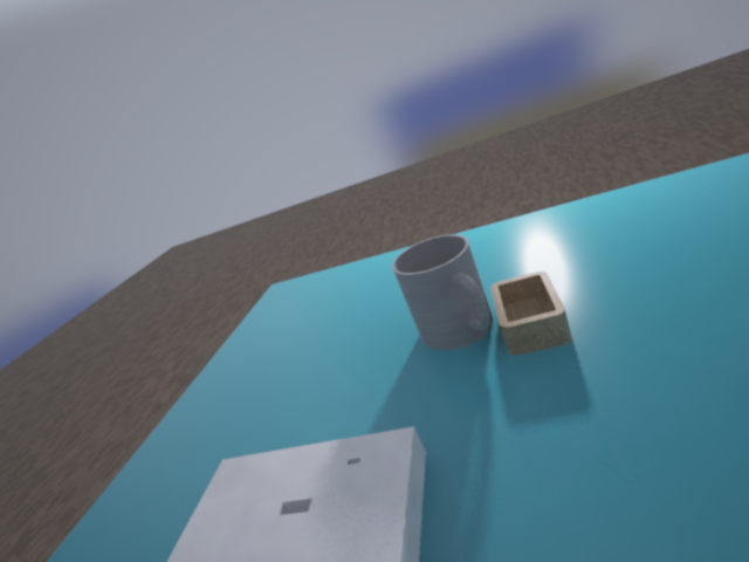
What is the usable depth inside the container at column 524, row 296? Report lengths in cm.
2.8 cm
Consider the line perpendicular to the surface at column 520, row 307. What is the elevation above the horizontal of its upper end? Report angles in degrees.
88°
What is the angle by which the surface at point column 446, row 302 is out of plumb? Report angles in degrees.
0°
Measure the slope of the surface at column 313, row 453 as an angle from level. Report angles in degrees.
0°
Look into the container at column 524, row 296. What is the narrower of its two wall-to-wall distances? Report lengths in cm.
4.7 cm
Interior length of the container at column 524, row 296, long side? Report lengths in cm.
7.9 cm
